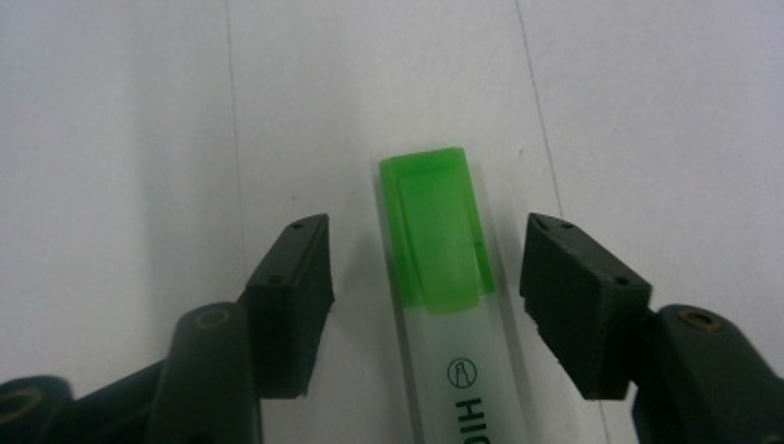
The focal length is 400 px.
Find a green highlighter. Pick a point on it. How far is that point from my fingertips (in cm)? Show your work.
Where the fingertips would meet: at (423, 245), depth ~ 11.2 cm
Green highlighter: at (465, 383), depth ~ 9.4 cm
Forward = object depth - fingertip depth = 9.4 - 11.2 = -1.8 cm
Right of the fingertips ~ 0.8 cm
Down from the fingertips ~ 3.2 cm
Distance = sqrt(forward**2 + right**2 + down**2) = sqrt((-1.8)**2 + 0.8**2 + 3.2**2) = 3.8 cm
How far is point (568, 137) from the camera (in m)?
0.118
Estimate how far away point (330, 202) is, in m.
0.116
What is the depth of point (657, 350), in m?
0.060
